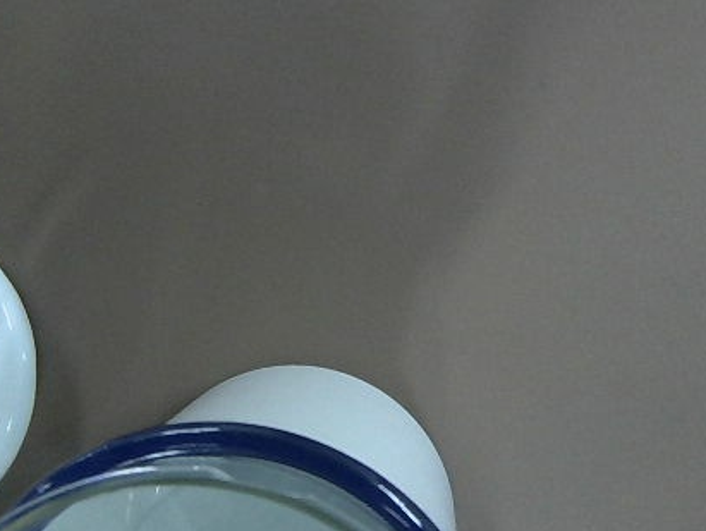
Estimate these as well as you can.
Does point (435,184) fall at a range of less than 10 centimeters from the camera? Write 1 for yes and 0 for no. 0
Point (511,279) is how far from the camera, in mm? 242 millimeters
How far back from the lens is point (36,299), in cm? 26 centimeters
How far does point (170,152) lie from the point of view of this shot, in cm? 25 centimeters
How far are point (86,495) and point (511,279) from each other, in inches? 5 inches
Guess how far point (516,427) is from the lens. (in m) 0.24 meters
